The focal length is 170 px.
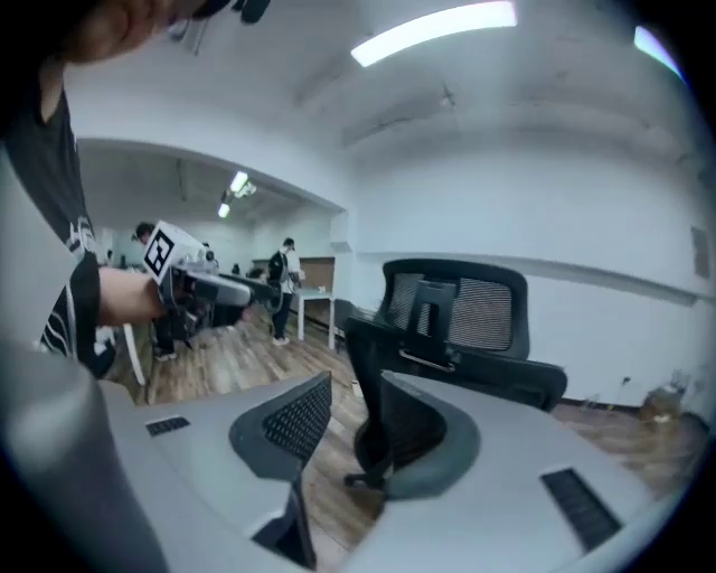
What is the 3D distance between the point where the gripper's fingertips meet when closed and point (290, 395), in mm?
45

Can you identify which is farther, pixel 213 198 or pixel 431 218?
pixel 213 198

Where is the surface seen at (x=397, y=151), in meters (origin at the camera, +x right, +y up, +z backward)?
(0.583, 1.983, -2.045)

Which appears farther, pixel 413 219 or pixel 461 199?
pixel 413 219

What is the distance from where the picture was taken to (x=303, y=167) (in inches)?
72.18

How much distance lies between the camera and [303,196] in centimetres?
212.5

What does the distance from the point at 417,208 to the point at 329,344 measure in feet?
7.291

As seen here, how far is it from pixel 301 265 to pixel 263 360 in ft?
7.402

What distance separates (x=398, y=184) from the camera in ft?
6.769

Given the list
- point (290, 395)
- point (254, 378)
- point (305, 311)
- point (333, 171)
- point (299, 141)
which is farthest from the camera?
point (305, 311)

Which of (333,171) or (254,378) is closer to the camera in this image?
(254,378)

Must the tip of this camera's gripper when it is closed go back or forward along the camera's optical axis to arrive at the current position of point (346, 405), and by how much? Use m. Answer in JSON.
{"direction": "forward", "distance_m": 1.193}

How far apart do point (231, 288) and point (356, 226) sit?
2.563 meters

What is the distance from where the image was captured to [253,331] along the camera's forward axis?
262.0 centimetres

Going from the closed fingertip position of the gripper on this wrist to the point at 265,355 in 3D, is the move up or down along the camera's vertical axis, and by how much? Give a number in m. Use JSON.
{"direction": "down", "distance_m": 0.835}

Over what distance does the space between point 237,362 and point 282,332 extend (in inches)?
31.16

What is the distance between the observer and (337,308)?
2.150 m

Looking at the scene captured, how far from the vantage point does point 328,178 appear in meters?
2.141

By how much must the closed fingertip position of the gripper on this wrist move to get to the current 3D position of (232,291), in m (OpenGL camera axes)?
(-0.153, 0.048, -0.080)

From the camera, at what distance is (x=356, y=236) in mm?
2576

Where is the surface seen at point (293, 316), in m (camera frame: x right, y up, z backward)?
(-1.431, -0.646, -3.608)

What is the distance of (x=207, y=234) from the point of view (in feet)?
13.259

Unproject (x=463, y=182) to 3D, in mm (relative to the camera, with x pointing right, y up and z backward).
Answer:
(1189, 1172, -1537)

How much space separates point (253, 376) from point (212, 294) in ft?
6.037

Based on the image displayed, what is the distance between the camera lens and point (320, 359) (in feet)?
6.684

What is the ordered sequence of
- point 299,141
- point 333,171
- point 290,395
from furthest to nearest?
point 333,171, point 299,141, point 290,395

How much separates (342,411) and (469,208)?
7.631 ft
